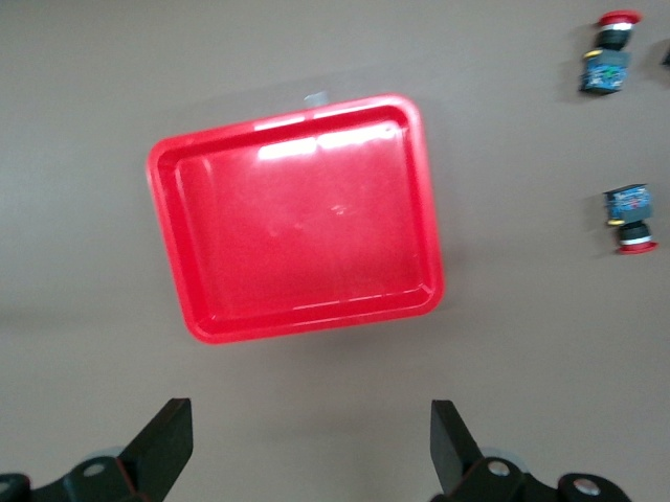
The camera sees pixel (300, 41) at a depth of 0.477 metres.
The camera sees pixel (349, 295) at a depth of 0.526 metres.
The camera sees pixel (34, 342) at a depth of 0.574 metres.
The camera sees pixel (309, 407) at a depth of 0.562 metres.
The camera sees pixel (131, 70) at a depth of 0.496 metres.
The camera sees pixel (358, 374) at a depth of 0.548 metres.
